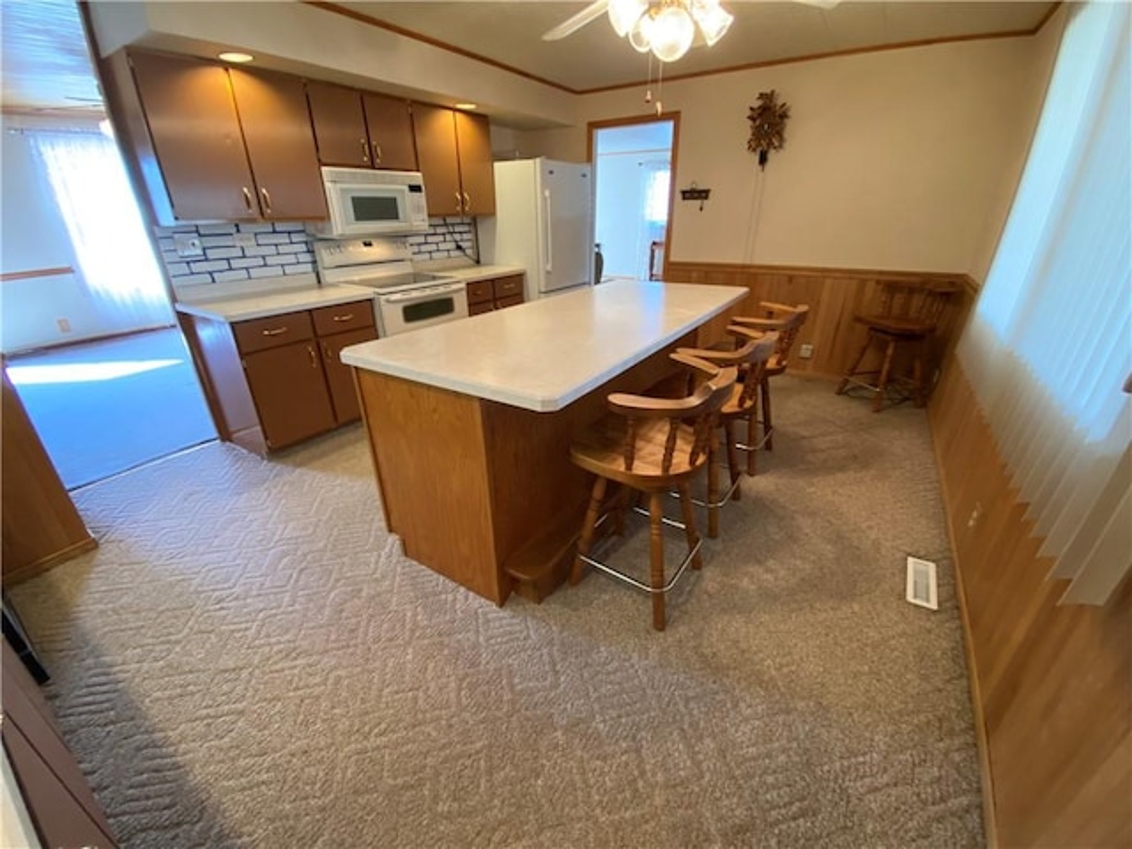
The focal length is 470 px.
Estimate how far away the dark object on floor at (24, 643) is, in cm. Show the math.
Endpoints: (0, 596), (45, 684)
Real size ≈ 31.0 cm
Size in pixels = √((45 - 0)² + (684 - 596)²) = 99 px
Distance from the camera = focal length × real size / size in pixels = 470 × 31.0 / 99 = 147.2 cm
